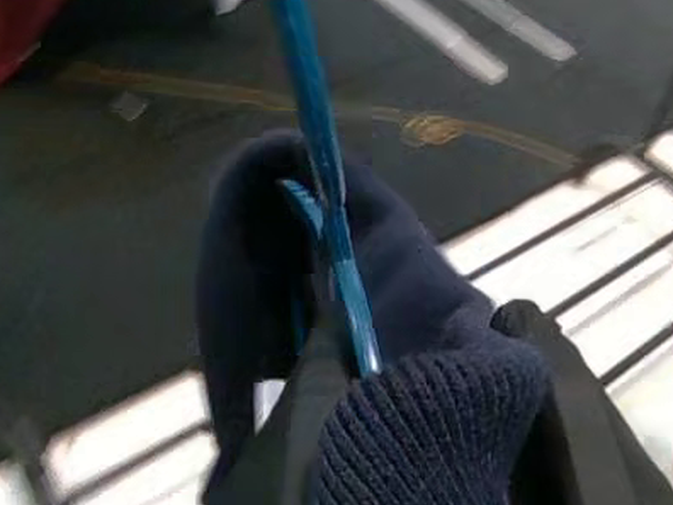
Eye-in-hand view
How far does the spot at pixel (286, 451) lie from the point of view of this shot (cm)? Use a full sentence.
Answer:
In camera coordinates, the spot at pixel (286, 451) has a depth of 7.0 centimeters.
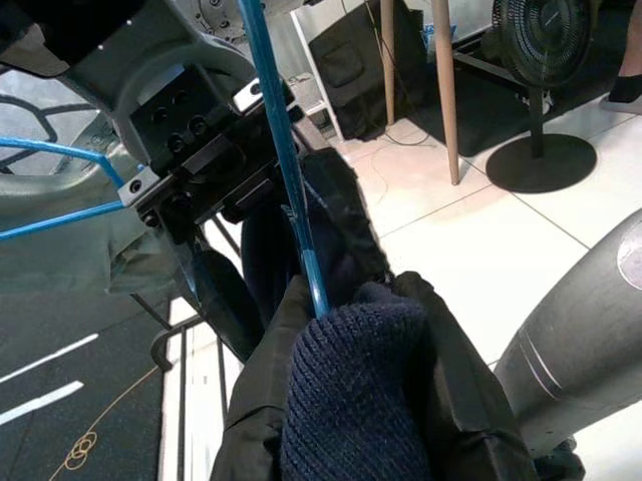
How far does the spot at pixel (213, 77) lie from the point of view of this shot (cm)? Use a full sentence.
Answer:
In camera coordinates, the spot at pixel (213, 77) has a depth of 15.0 centimeters.
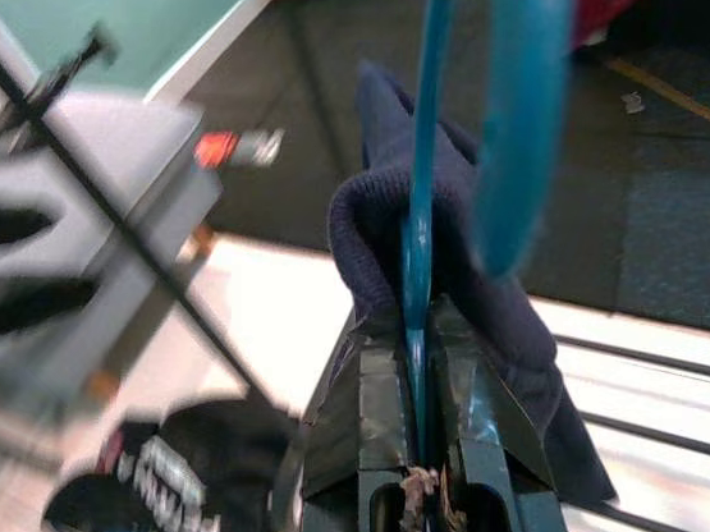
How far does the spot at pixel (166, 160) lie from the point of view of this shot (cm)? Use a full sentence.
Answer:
In camera coordinates, the spot at pixel (166, 160) has a depth of 80.1 centimeters.
